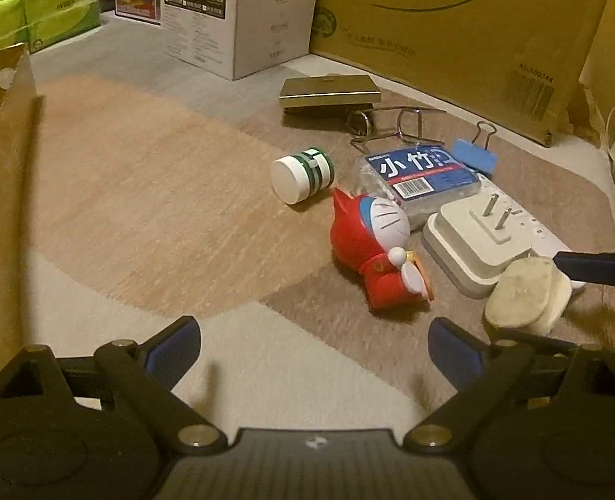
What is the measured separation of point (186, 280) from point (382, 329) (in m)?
0.112

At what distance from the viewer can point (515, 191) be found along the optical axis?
1.048 feet

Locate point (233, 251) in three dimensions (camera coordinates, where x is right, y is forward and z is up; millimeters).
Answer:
(-44, 235, -1)

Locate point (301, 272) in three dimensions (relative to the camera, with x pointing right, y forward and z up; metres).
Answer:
(-0.004, 0.233, -0.013)

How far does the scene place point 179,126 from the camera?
319mm

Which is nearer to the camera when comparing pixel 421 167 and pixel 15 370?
pixel 15 370

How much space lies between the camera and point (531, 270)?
20.6cm

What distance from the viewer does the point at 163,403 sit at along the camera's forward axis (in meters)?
0.071

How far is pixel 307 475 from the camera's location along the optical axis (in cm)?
5.4

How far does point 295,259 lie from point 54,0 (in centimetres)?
51.7

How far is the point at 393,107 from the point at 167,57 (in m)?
0.274

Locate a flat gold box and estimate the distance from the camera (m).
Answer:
(329, 93), 0.316 m

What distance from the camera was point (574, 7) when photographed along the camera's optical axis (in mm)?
273

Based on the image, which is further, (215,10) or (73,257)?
(215,10)

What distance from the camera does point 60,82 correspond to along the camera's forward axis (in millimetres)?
357

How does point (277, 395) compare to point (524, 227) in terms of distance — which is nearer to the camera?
point (277, 395)

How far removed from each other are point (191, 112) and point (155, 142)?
0.181ft

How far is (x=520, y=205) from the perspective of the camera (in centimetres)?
28.7
